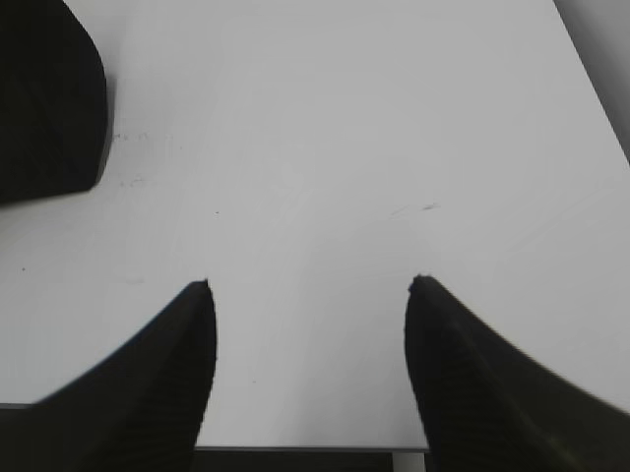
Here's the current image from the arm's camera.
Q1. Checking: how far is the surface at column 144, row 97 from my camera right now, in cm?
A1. about 46.7 cm

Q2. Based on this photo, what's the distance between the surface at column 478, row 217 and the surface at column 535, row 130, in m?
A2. about 0.110 m

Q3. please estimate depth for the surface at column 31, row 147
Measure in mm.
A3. about 366 mm

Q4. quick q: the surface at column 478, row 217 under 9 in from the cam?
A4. no

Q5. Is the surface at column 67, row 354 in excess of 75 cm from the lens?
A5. no

